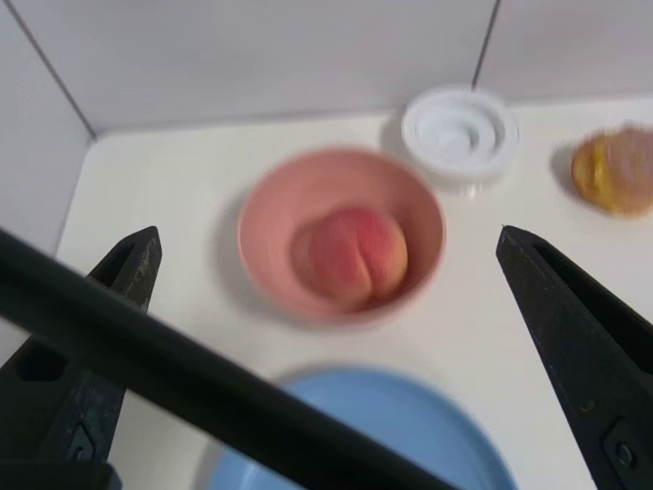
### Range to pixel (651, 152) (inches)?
15.2 in.

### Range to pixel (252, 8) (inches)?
15.4 in.

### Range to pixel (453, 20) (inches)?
16.4 in.

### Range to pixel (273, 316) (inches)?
14.8 in.

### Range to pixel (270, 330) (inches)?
14.6 in.

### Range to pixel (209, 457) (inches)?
12.7 in.

